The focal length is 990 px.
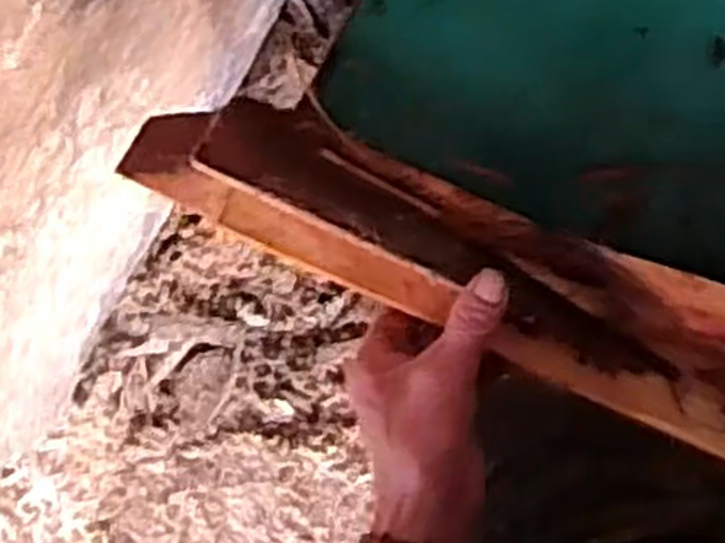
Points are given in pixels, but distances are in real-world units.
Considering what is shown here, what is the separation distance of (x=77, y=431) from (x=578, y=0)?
3.368 ft

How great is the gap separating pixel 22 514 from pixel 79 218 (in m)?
0.605

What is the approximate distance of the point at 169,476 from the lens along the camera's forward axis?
140.2cm

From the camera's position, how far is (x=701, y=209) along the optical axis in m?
0.529

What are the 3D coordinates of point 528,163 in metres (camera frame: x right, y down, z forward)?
(0.092, -0.060, 0.544)

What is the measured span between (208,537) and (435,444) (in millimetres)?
1012

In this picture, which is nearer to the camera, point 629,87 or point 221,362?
point 629,87

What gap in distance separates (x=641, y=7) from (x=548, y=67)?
2.34 inches

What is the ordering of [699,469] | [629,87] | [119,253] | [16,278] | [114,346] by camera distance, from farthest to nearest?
[114,346], [119,253], [16,278], [699,469], [629,87]

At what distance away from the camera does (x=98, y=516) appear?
1.416 meters

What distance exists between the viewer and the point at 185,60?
1053 millimetres

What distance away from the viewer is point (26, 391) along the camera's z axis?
1.136m

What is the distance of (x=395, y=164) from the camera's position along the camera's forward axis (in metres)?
0.532

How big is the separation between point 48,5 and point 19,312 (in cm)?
37.6

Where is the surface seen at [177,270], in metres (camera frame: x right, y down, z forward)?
(-0.238, -0.002, 1.311)

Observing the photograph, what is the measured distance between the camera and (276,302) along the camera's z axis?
4.463 ft

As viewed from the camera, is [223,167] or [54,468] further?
[54,468]

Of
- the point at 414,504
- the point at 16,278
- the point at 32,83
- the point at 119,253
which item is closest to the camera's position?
the point at 414,504

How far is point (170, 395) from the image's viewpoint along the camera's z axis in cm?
136.0

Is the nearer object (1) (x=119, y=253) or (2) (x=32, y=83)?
(2) (x=32, y=83)

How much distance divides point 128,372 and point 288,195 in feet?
2.886

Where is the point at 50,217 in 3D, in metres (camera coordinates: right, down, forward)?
(-0.281, -0.050, 0.920)

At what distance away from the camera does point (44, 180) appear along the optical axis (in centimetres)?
86.2
